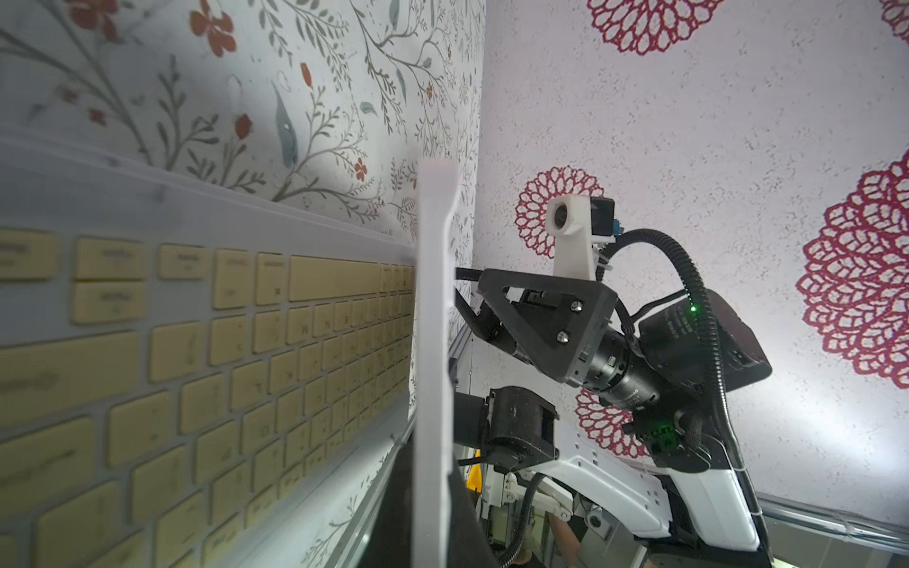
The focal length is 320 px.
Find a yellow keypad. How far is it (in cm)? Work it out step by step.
Pixel: (231, 294)
Endpoints: (232, 307), (233, 250)
Apparent span = √((233 - 232)² + (307 - 250)²) = 57 px
Real span ≈ 1.9 cm
Depth = focal length · real span / apparent span = 320 · 1.9 / 57 = 10.7 cm
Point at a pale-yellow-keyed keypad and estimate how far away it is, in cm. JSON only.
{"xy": [159, 482], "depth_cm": 9.3}
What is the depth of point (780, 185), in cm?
51.6
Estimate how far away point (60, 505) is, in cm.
7.2
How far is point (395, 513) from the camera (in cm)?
6.7
